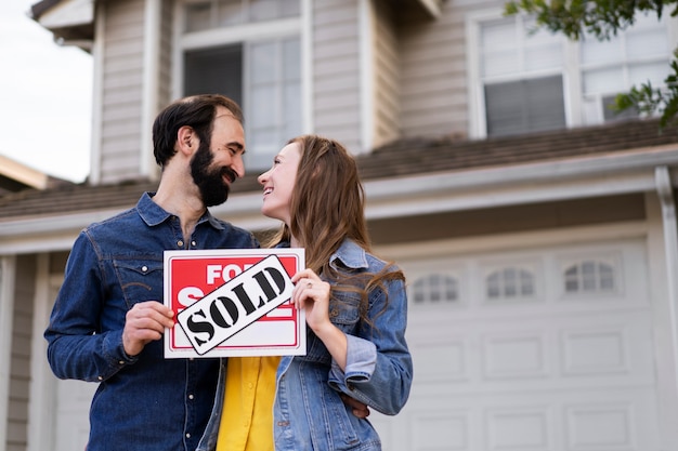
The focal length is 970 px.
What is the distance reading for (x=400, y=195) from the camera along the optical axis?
7.71 m

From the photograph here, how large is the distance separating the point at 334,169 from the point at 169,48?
8.03 metres

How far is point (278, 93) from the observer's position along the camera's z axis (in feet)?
33.7

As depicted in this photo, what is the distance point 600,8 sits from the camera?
223 inches

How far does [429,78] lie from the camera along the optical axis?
33.4ft

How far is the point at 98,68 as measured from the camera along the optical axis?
10680 mm

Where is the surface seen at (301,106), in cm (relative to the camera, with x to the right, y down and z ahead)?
(-39, -124, 1014)

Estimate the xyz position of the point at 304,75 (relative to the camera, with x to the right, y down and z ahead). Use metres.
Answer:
(-0.35, -1.53, 9.91)

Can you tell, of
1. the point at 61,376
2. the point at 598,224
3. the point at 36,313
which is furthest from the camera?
the point at 36,313

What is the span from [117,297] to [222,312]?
0.45 metres

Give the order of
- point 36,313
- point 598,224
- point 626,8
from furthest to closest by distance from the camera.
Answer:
point 36,313
point 598,224
point 626,8

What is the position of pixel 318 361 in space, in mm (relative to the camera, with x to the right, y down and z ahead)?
(-58, 396, 2826)

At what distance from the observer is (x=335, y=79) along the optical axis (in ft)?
32.1

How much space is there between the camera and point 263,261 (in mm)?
2758

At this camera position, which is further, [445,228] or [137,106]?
[137,106]

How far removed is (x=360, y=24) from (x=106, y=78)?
2.89 m

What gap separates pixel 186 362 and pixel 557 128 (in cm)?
726

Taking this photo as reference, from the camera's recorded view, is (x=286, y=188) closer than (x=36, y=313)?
Yes

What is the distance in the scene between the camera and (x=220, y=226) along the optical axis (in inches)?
130

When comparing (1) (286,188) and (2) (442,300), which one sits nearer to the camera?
(1) (286,188)

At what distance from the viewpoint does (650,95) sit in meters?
5.43

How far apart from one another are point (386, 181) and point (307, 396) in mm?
5049

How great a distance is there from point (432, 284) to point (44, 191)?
4351mm
